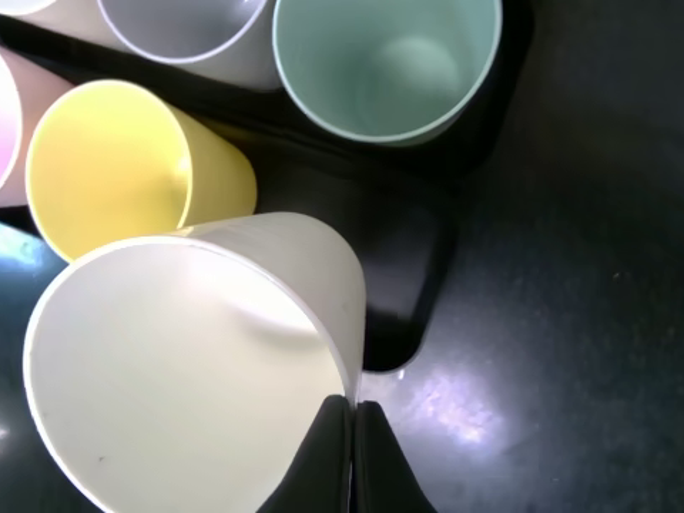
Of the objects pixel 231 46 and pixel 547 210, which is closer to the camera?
pixel 231 46

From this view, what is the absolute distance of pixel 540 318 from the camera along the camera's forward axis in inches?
9.16

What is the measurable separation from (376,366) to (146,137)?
6.40 inches

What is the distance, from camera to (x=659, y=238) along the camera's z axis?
218 millimetres

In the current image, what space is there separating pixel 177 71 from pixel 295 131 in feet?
0.251

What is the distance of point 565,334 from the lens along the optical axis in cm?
23.1

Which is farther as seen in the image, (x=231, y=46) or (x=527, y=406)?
(x=527, y=406)

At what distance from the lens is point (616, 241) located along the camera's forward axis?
22.2 centimetres

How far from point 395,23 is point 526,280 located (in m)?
0.138

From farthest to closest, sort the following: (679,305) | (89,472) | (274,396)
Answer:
(679,305) > (274,396) > (89,472)

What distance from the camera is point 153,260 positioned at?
0.420ft

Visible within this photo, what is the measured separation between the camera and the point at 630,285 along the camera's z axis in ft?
0.729

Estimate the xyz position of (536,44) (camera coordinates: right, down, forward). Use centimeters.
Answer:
(9.2, -10.0, 21.9)

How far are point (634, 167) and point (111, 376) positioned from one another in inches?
9.15

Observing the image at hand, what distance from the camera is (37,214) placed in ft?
0.599

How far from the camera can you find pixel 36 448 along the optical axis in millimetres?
306

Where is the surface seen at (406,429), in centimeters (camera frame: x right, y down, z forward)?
(3.5, 9.4, 25.0)
